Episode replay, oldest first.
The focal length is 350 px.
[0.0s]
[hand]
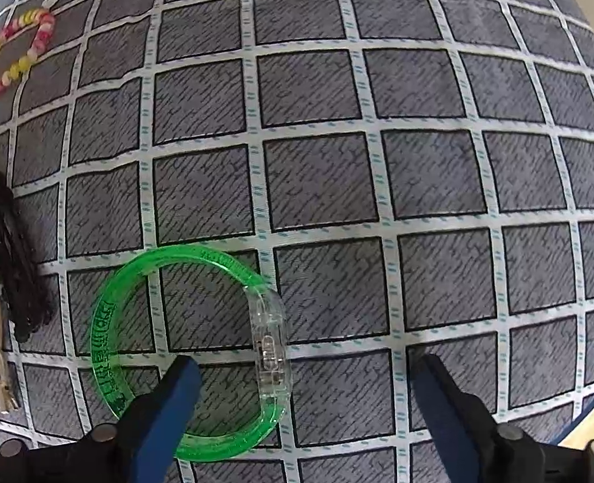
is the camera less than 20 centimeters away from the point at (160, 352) yes
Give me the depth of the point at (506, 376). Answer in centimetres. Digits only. 11.1
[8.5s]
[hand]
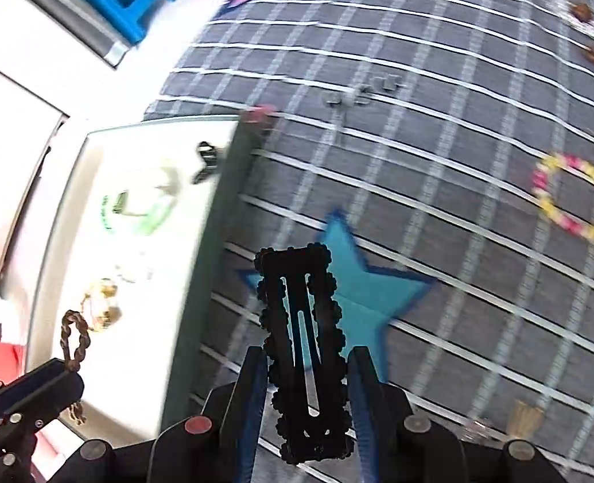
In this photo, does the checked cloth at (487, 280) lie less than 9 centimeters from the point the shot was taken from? no
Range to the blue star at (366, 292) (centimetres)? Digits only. 22.6
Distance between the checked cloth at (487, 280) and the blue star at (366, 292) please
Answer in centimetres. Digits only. 8.1
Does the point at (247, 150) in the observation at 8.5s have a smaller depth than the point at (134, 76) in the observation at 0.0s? no
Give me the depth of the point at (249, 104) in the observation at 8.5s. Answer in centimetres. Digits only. 29.9
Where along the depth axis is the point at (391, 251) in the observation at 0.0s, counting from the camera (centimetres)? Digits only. 11.8
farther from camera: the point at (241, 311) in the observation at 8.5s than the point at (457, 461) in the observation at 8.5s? yes
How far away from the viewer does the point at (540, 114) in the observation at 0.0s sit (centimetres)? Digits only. 12.1
